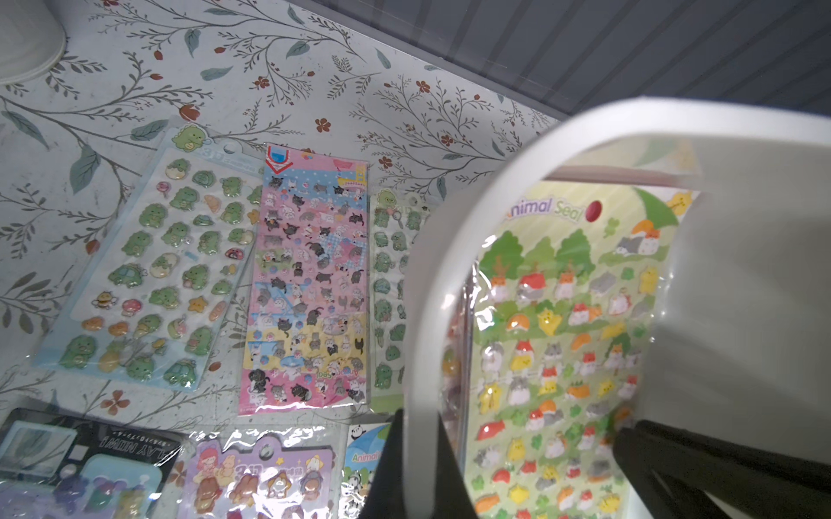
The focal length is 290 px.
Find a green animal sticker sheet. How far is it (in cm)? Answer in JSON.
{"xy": [399, 211], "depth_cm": 30.3}
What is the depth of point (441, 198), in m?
0.33
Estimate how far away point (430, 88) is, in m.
0.37
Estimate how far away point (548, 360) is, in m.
0.12
